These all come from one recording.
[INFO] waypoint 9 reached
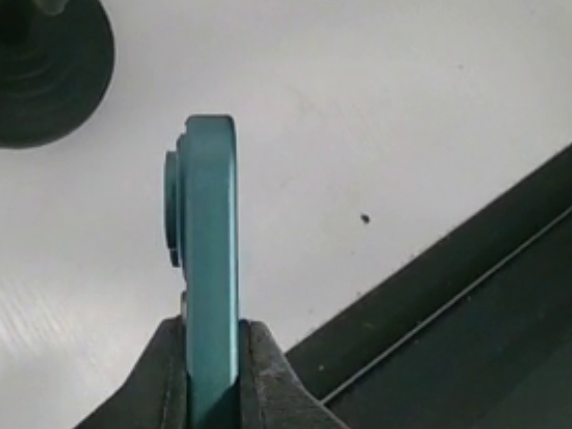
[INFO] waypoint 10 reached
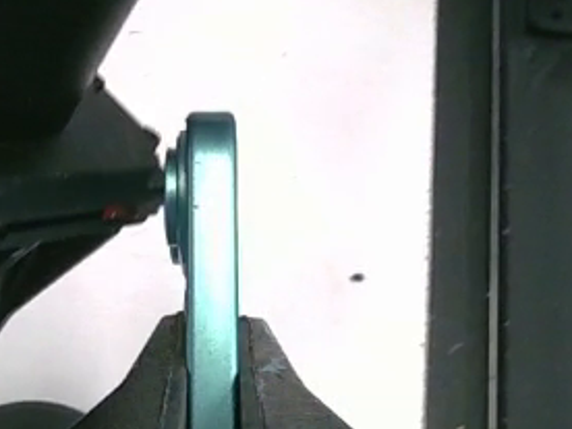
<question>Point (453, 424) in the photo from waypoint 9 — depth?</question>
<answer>48.1 cm</answer>
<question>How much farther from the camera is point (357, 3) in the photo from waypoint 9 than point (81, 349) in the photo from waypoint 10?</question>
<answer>13.3 cm</answer>
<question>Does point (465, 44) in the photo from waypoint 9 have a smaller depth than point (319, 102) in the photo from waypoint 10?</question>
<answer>No</answer>
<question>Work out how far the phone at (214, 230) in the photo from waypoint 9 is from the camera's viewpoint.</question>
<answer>12.0 cm</answer>
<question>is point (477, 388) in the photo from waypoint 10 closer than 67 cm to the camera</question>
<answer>Yes</answer>
